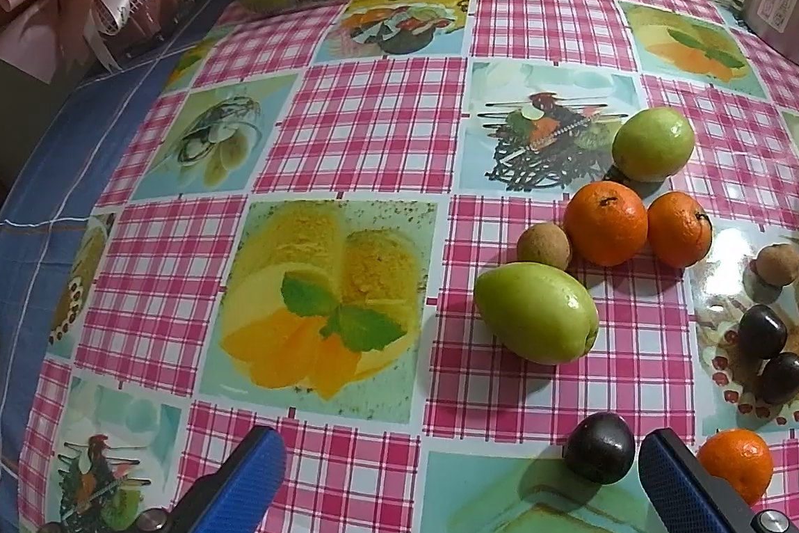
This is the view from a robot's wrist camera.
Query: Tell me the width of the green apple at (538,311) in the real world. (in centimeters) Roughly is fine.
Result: 4 cm.
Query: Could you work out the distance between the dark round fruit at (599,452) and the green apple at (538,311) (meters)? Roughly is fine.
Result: 0.06 m.
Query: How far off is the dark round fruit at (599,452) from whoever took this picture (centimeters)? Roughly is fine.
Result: 15 cm.
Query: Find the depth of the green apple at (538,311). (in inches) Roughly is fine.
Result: 6 in.
